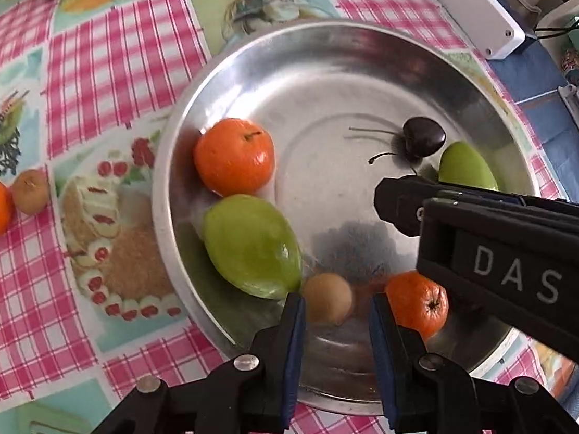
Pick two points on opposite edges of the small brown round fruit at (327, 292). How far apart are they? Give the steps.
Physical span ~ 2.4 cm
Edge pixels: (327, 273), (327, 323)
Span in pixels = 323 - 273 = 50 px
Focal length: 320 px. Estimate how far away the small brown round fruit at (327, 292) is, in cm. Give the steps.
Depth = focal length * physical span / span in pixels = 320 * 2.4 / 50 = 15.4 cm
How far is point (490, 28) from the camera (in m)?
0.255
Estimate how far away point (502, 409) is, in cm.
6.1
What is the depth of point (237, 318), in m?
0.132
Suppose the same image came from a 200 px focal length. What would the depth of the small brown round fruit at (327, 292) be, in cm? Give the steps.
Depth = focal length * physical span / span in pixels = 200 * 2.4 / 50 = 9.6 cm
